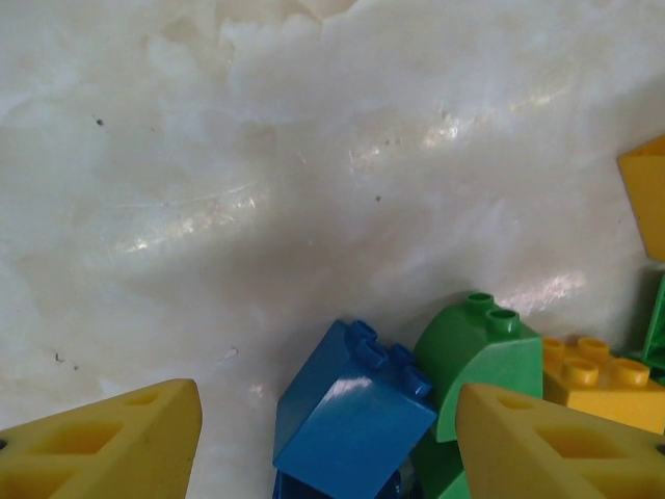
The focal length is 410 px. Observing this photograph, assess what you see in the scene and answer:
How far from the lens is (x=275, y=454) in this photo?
117 millimetres

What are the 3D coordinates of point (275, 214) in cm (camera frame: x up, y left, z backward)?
(1.2, 1.6, -13.2)

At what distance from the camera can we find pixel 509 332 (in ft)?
0.38

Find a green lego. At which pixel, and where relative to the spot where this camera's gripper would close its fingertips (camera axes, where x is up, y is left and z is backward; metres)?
(480, 355), offset (0.006, -0.042, -0.018)

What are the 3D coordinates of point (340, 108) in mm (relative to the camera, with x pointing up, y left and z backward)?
(45, -5, -126)

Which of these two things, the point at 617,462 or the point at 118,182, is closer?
the point at 617,462

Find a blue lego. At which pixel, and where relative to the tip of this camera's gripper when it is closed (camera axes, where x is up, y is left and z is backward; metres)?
[353, 411], offset (-0.010, -0.007, -0.020)

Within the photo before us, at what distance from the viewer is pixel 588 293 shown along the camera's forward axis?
14.4 centimetres

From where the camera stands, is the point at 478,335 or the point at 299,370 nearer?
the point at 478,335

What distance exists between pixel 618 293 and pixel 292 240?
117mm

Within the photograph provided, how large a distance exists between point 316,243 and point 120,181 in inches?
2.54

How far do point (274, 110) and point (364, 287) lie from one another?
0.06 m

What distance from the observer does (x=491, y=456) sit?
7.6 cm

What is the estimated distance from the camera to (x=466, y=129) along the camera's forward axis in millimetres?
130

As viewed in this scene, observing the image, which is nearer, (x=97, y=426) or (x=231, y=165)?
(x=97, y=426)

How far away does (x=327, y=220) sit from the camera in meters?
0.13

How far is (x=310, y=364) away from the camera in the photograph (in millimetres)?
138

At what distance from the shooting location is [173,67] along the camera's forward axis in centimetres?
12.1
